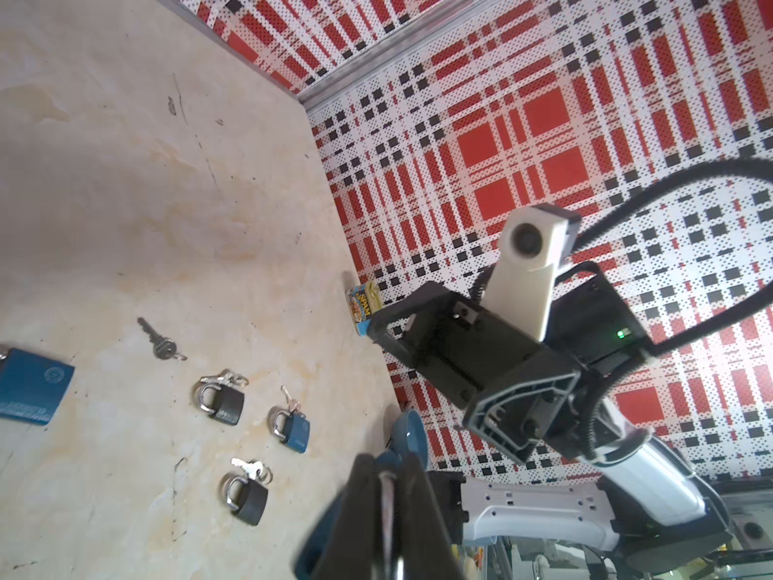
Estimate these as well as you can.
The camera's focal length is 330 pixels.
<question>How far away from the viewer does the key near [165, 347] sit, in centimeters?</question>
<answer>30.1 centimeters.</answer>
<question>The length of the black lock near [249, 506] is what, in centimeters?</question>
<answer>4.9 centimeters.</answer>
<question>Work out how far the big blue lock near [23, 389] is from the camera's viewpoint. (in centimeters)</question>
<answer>20.4 centimeters.</answer>
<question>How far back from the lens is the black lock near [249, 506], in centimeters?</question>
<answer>32.2 centimeters.</answer>
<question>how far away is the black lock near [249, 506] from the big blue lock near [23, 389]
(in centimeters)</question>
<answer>20.7 centimeters.</answer>
